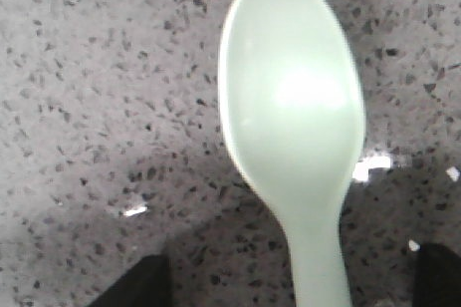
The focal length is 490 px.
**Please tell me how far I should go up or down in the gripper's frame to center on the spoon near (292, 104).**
4.2 centimetres up

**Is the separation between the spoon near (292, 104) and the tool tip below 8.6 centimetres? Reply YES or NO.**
YES

